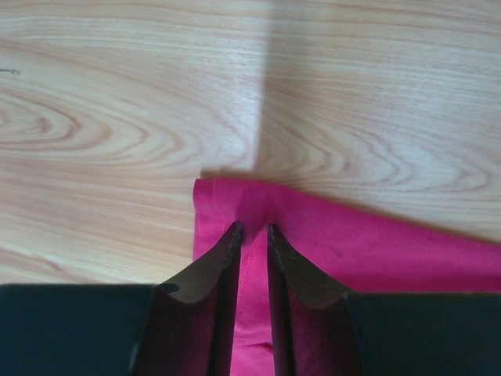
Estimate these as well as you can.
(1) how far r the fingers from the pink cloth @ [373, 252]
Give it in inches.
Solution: 2.3 inches
